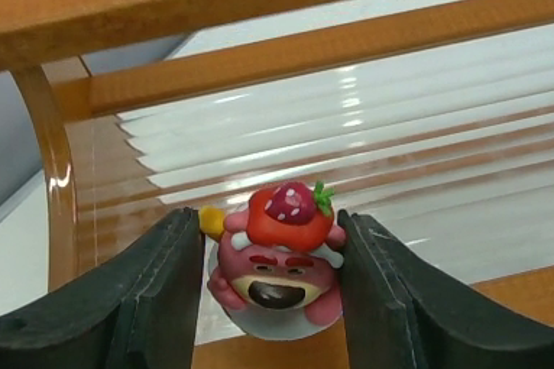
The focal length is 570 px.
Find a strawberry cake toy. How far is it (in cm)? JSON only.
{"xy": [274, 259], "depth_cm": 12.3}
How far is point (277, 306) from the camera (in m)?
0.13
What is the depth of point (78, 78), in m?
0.24
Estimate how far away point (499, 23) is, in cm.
25.1
